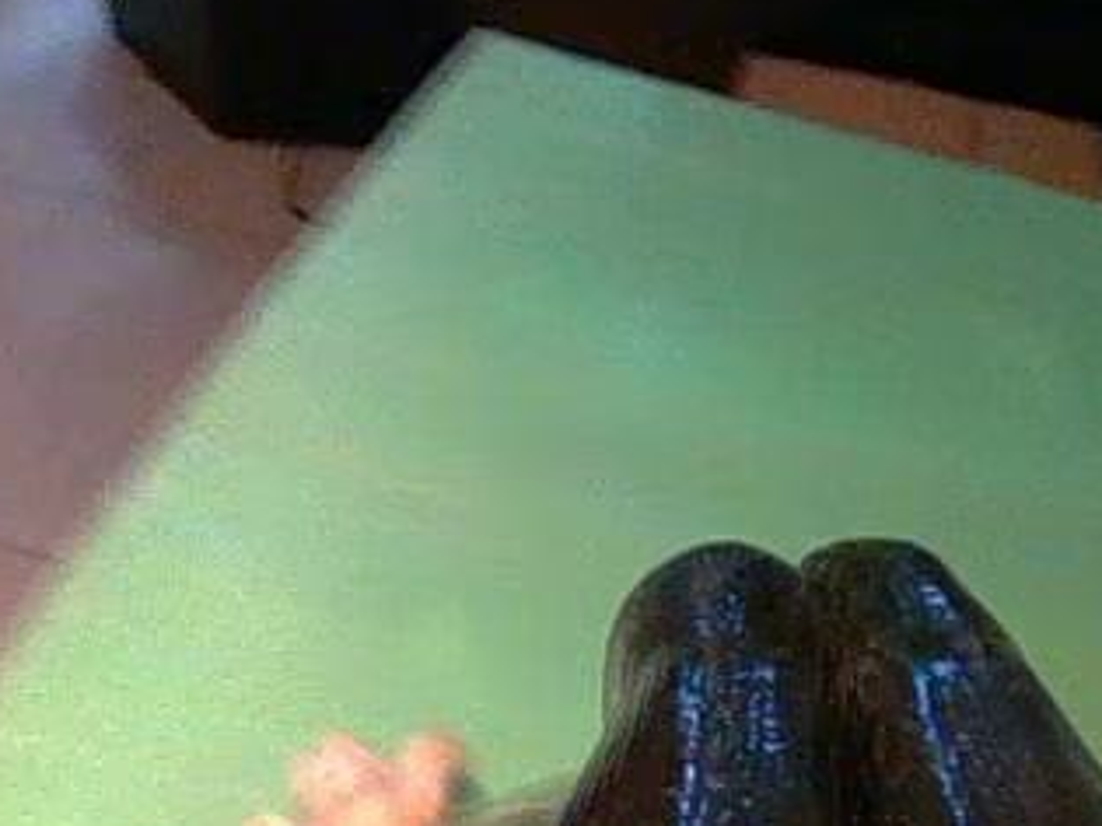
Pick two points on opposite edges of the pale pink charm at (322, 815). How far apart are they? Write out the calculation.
Actual span ≈ 4.3 cm
Endpoints: (256, 818), (444, 811)
Apparent span = √((444 - 256)² + (818 - 811)²) = 188 px
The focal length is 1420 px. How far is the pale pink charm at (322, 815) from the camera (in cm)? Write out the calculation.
Depth = focal length · actual span / apparent span = 1420 · 4.3 / 188 = 32.5 cm
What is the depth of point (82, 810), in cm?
32.4
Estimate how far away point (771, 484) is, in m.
0.450
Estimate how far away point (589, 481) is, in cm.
43.7
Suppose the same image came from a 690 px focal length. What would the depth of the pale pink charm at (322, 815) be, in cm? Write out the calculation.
Depth = focal length · actual span / apparent span = 690 · 4.3 / 188 = 15.8 cm
